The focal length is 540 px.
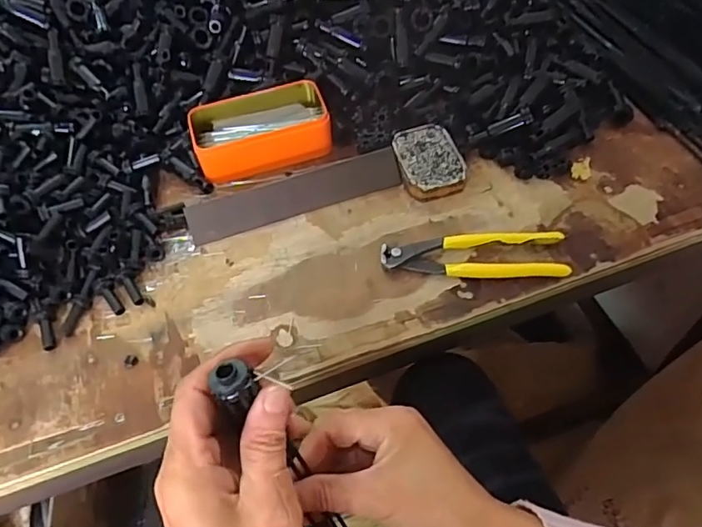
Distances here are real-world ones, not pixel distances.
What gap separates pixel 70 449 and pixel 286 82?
1.353 ft

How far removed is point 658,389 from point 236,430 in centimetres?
66.0

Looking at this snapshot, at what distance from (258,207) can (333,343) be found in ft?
0.541

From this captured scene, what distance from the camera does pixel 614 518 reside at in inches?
27.94

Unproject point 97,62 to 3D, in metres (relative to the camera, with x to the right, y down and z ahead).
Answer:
(-0.283, -0.223, 0.611)

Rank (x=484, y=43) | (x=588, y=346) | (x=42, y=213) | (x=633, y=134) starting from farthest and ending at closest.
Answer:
(x=588, y=346)
(x=484, y=43)
(x=633, y=134)
(x=42, y=213)

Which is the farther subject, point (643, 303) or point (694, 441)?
point (643, 303)

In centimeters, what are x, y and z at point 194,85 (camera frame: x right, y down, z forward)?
(-18.0, -20.4, 62.9)

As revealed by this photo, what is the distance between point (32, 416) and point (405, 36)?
531 millimetres

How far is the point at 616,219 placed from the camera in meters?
0.512

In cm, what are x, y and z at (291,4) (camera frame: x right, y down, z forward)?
(-6.8, -29.5, 62.6)

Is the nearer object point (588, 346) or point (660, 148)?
point (660, 148)

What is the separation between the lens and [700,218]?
1.639 ft

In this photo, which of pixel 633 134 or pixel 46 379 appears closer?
pixel 46 379

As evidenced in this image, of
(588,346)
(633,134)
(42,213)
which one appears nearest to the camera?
(42,213)

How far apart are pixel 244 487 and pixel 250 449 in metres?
0.017

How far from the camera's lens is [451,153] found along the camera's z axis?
1.817 ft

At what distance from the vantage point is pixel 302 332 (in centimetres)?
47.4

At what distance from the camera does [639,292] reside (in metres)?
0.905

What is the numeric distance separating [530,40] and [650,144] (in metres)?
0.192

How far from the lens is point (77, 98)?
608 millimetres

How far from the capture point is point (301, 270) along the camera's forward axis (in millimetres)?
512

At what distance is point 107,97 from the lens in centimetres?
60.0
